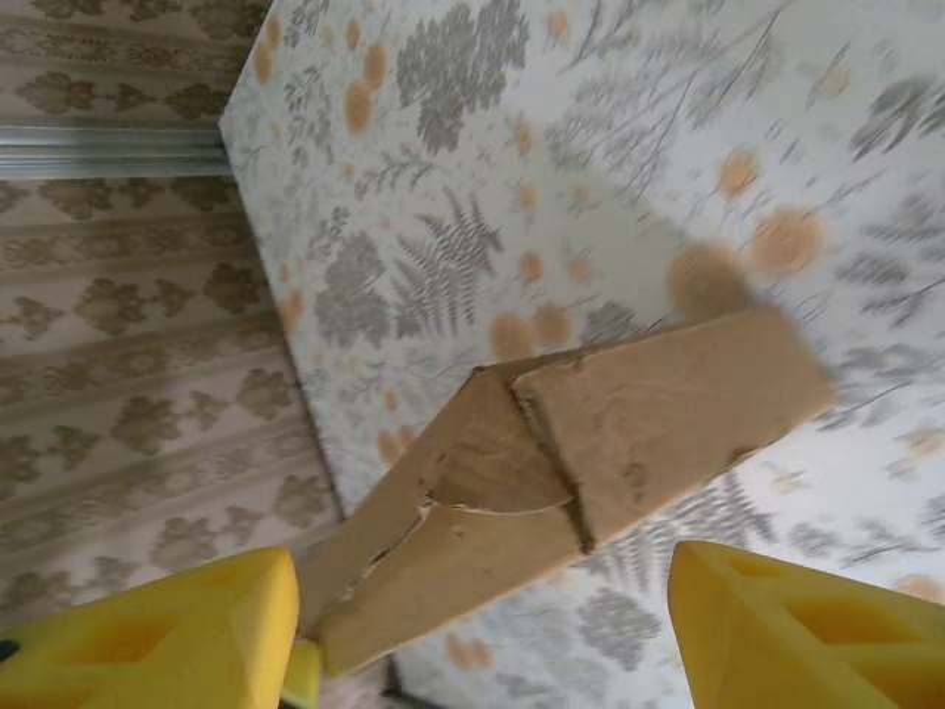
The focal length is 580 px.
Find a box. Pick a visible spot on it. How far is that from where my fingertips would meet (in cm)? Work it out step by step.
Where the fingertips would meet: at (484, 573), depth ≈ 9.3 cm
Box: at (620, 443), depth ≈ 17.0 cm
Forward = object depth - fingertip depth = 17.0 - 9.3 = 7.7 cm
Right of the fingertips ≈ 4.1 cm
Down from the fingertips ≈ -0.9 cm
Straight-line distance = √(forward² + right² + down²) = √(7.7² + 4.1² + (-0.9)²) = 8.8 cm
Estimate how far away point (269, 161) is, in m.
0.612
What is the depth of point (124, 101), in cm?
62.5
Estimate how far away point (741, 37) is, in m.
0.247
